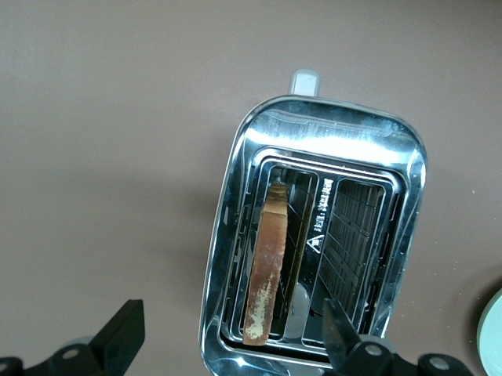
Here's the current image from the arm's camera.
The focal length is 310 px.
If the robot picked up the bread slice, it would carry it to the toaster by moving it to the right in the frame.
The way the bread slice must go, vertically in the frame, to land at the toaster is up.
